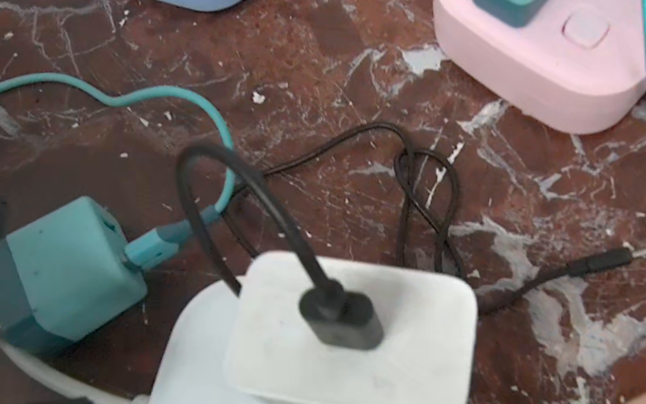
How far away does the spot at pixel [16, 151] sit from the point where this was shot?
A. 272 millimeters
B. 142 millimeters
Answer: A
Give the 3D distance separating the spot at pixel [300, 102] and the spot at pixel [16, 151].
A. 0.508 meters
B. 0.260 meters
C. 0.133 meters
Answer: C
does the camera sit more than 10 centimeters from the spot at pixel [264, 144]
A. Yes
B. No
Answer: A
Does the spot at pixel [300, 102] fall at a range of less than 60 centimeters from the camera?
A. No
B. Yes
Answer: B
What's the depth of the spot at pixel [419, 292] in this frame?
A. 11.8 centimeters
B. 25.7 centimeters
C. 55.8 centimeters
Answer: A
